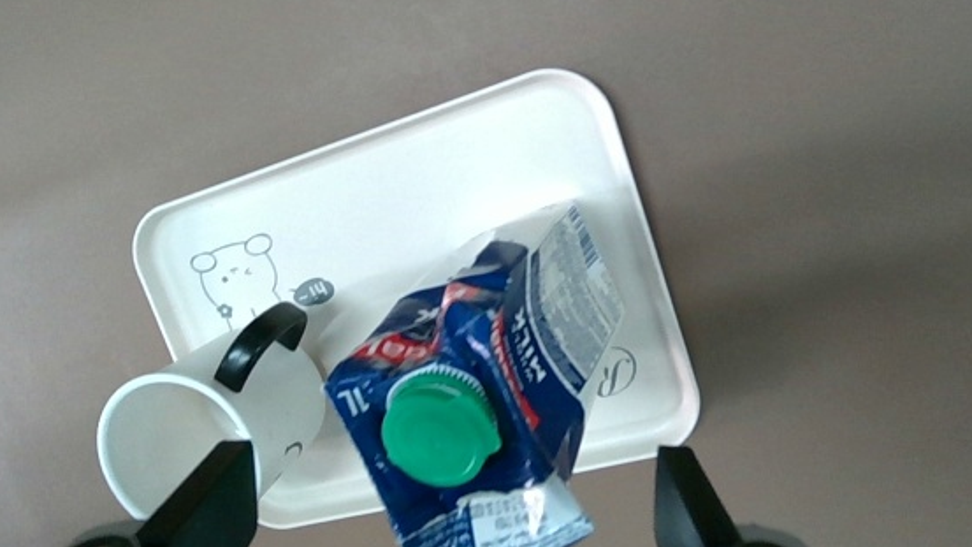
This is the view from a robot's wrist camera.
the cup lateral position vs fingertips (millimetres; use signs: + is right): -168
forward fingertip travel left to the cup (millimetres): 235
